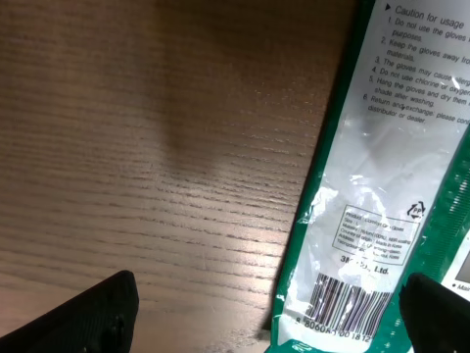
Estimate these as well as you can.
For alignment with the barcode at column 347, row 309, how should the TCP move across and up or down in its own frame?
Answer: Right 4.0 centimeters, down 5.6 centimeters.
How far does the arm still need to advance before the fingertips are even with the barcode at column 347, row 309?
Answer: 4.2 centimeters.
